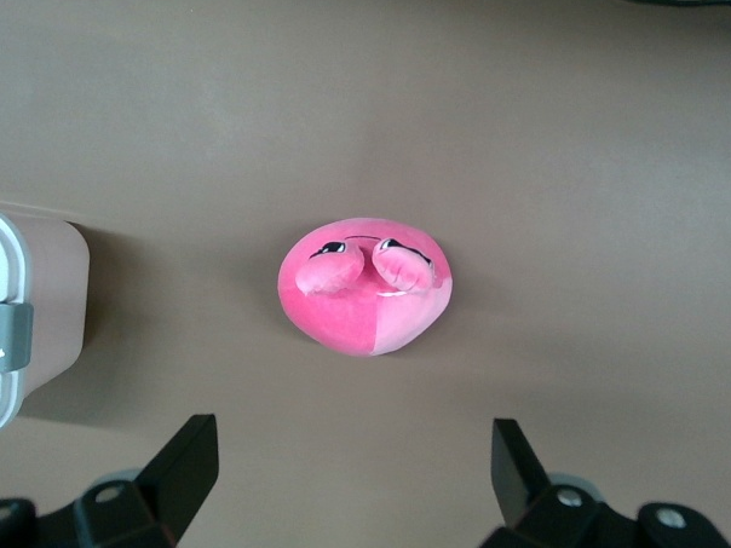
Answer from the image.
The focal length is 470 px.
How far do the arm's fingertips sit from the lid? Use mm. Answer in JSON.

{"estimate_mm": 440}

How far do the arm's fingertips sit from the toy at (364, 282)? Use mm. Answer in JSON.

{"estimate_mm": 255}

